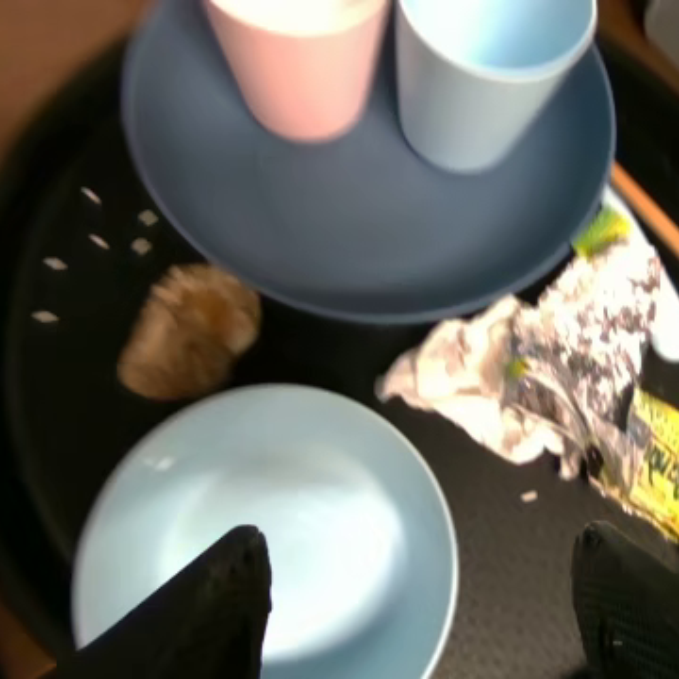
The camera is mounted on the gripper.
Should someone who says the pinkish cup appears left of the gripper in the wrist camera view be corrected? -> no
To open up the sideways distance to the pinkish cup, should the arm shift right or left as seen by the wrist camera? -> right
